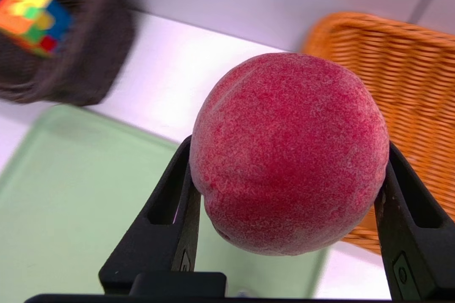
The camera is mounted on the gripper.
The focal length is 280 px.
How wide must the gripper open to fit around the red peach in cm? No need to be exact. 6
